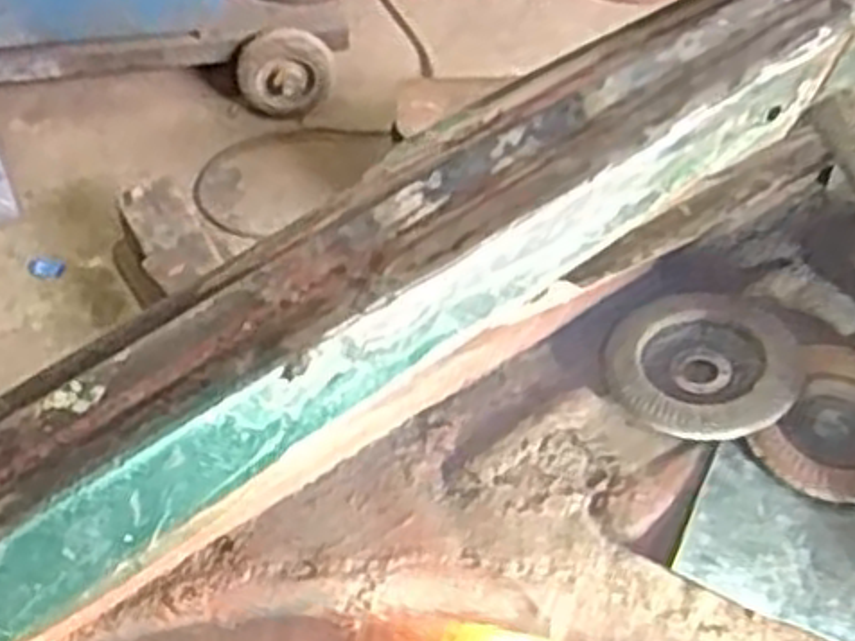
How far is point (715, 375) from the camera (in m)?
0.541
